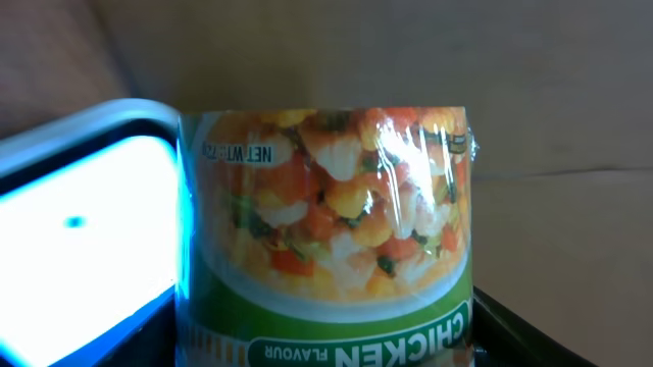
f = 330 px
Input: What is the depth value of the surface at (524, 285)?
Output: 20 centimetres.
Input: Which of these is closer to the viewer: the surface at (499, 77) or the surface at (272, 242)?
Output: The surface at (272, 242).
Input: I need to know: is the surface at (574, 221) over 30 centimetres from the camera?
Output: Nope.
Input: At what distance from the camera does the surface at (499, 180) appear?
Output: 18 centimetres.
